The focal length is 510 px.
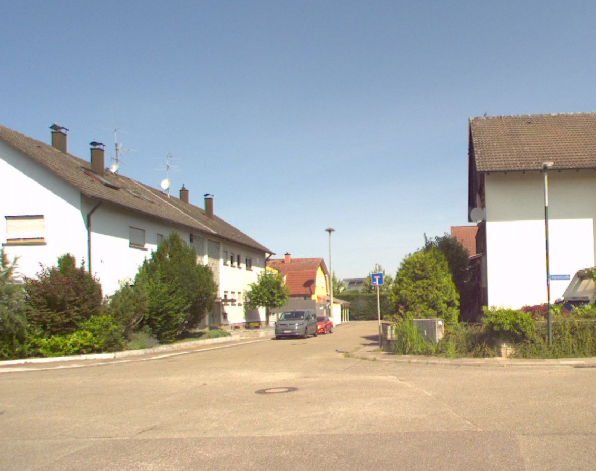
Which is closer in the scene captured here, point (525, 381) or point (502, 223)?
point (525, 381)

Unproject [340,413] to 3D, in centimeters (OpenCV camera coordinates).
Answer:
(62, 248, 706)

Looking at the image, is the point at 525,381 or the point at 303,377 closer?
the point at 525,381

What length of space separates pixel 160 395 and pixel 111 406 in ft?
3.51

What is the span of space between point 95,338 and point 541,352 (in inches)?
630

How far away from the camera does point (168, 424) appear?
7146mm

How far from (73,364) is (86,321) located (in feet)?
10.1

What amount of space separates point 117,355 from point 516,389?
16244 mm

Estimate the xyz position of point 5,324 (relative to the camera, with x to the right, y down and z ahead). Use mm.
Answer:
(-9014, 2985, 18915)

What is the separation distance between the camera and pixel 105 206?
2600cm

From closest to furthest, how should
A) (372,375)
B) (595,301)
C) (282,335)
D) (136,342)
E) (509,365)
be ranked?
(372,375) → (509,365) → (595,301) → (136,342) → (282,335)

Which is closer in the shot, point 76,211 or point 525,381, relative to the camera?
point 525,381

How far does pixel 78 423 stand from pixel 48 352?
13.3 m

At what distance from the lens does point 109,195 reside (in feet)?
86.7

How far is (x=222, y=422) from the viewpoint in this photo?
7.08 meters

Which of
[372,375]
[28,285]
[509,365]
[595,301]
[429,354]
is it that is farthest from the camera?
[28,285]

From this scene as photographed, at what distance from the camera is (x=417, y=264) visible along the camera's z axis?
69.7 feet

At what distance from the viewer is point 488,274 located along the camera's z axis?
1992 cm

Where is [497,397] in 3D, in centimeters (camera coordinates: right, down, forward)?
(312, 250, 732)

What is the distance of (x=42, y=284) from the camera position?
20.5 m

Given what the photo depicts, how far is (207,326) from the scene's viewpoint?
115 ft

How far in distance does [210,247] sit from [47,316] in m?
16.7

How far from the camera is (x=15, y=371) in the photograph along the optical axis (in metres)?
16.9
